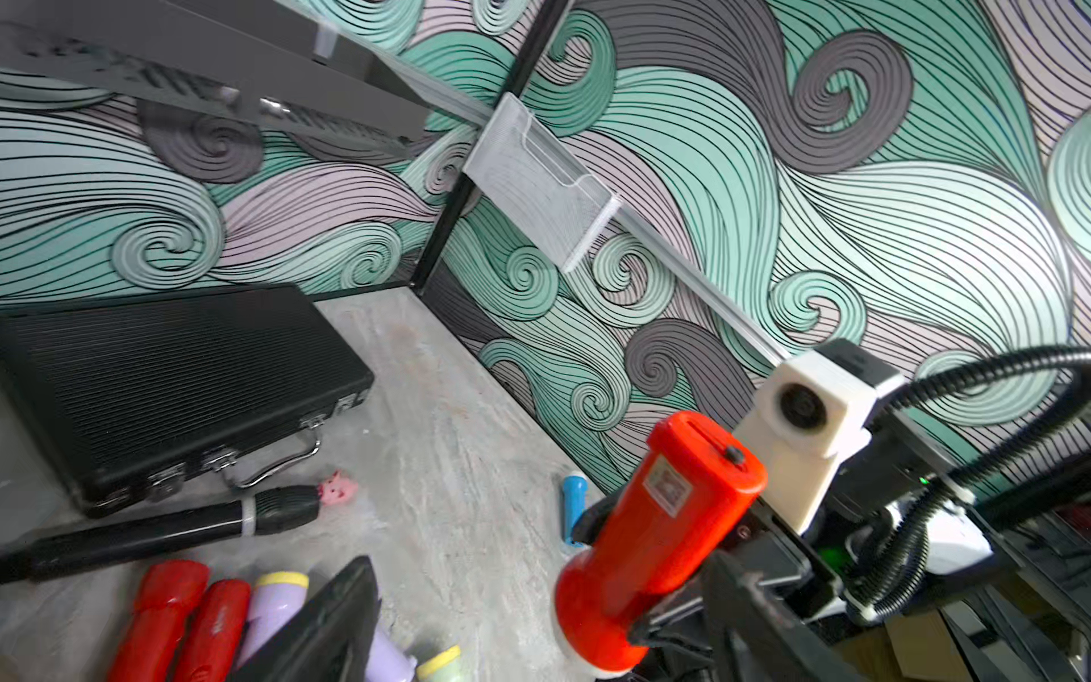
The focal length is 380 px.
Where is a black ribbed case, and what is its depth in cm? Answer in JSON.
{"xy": [145, 382], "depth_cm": 38.5}
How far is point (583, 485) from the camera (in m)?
0.695
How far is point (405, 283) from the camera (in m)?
0.911
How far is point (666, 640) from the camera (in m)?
0.160
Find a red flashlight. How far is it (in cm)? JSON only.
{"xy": [699, 479], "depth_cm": 12.8}
